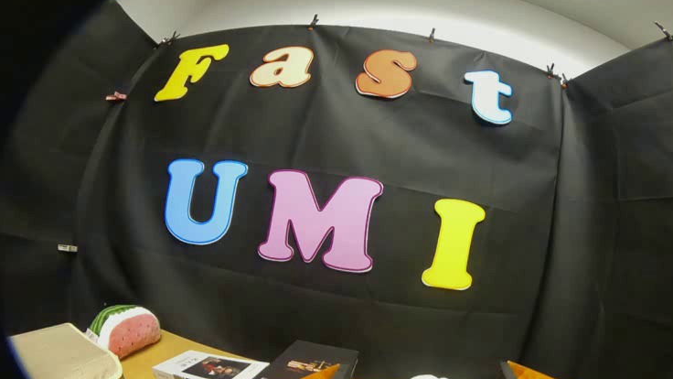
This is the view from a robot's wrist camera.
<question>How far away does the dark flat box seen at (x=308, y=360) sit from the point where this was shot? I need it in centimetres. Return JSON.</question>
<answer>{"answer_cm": 53.6}</answer>
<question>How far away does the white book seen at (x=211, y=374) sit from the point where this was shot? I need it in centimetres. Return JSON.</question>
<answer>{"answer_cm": 48.8}</answer>
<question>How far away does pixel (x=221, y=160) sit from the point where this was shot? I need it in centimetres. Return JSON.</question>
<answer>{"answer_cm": 97.7}</answer>
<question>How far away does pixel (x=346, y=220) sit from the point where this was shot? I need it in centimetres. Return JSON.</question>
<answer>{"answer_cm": 88.9}</answer>
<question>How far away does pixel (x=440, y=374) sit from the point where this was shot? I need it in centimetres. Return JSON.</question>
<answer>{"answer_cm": 73.0}</answer>
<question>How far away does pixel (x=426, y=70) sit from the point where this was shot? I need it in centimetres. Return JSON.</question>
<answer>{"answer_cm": 101.2}</answer>
